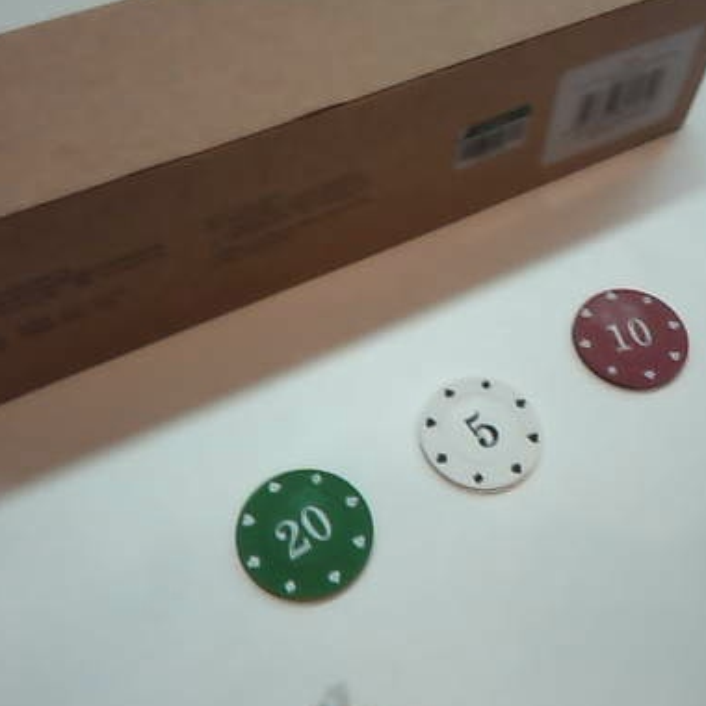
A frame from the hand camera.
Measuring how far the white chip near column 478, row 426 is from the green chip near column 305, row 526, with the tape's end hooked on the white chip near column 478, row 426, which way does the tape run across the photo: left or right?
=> Left
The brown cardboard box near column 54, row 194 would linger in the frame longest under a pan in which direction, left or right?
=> Left
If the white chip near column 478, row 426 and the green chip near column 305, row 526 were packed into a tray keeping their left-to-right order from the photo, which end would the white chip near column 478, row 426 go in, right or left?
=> Right
